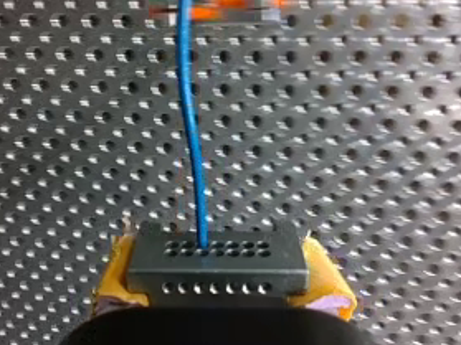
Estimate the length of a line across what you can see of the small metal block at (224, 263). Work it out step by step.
True size ≈ 4.0 cm
Opposite edges: (131, 263), (304, 263)
Size in the image = 304 - 131 = 173 px
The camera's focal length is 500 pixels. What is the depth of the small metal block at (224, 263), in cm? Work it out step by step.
Depth = focal length · true size / size in the image = 500 · 4.0 / 173 = 11.6 cm
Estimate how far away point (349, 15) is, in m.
0.282
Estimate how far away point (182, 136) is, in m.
0.328
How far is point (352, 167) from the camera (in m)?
0.317
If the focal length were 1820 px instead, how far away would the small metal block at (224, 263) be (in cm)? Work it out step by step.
Depth = focal length · true size / size in the image = 1820 · 4.0 / 173 = 42.1 cm
